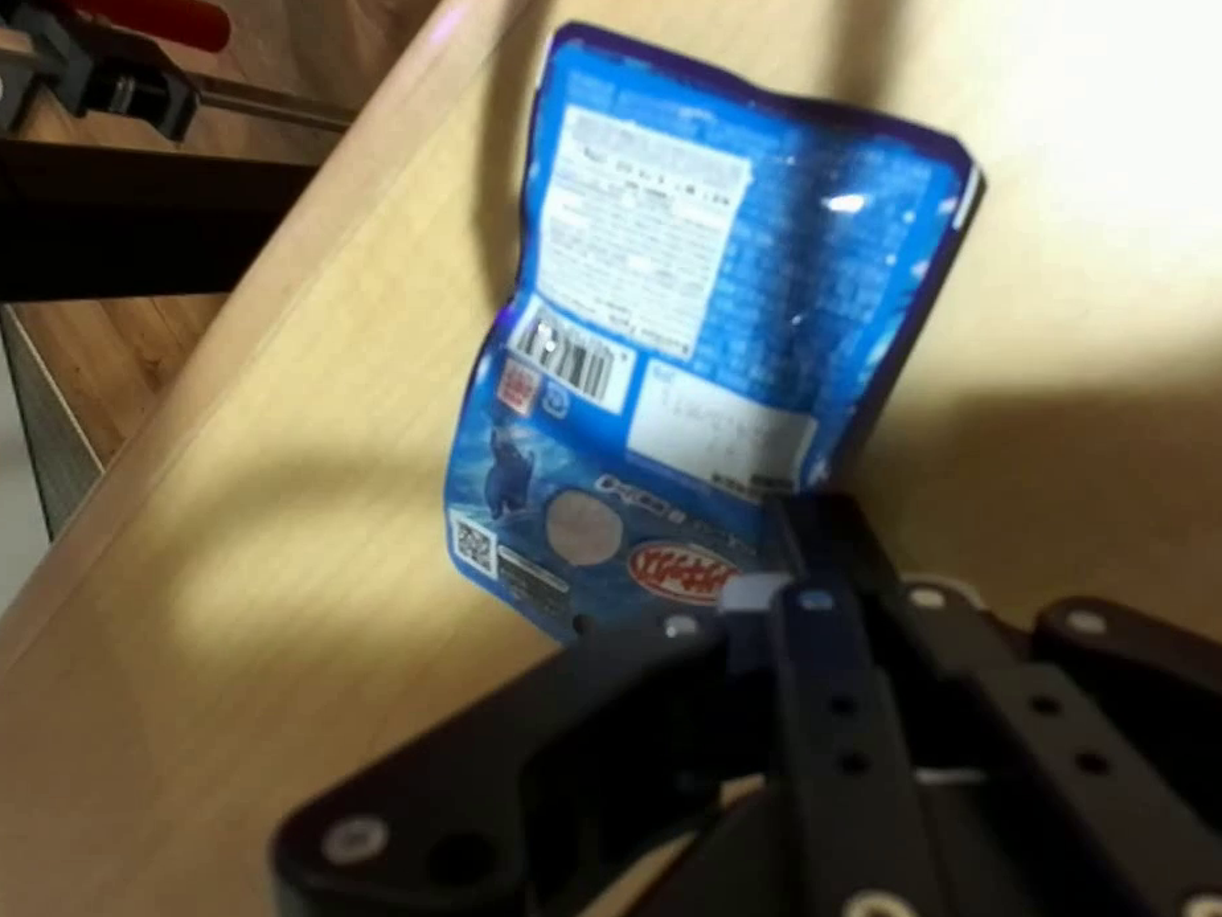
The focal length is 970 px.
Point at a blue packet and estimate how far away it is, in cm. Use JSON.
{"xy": [750, 215], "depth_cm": 16.2}
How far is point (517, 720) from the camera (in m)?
0.10
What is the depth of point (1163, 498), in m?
0.16
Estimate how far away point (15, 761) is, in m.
0.36
